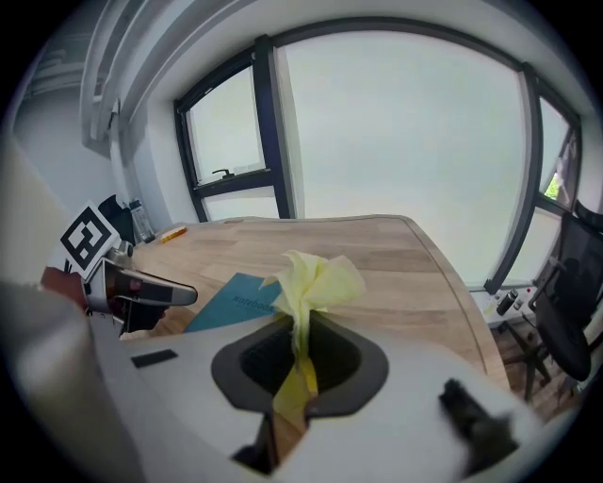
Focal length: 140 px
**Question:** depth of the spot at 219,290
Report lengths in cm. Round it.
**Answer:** 22cm.

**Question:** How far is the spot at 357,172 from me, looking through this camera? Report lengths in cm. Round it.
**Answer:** 71cm.

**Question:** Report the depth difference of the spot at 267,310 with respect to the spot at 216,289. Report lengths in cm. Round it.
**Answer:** -6cm.

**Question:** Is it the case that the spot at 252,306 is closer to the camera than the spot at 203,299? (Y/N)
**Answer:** Y.

